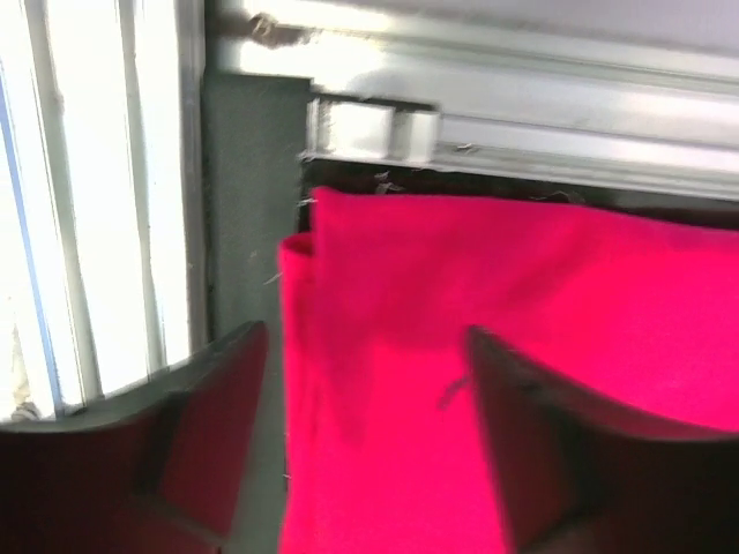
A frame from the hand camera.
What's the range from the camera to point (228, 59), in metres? 0.156 m
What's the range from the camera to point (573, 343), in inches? 7.3 in
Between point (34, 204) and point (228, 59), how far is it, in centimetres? 9.3 cm
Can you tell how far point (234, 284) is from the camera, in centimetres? 18.5 cm
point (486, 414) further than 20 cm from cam no
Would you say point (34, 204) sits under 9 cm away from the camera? no
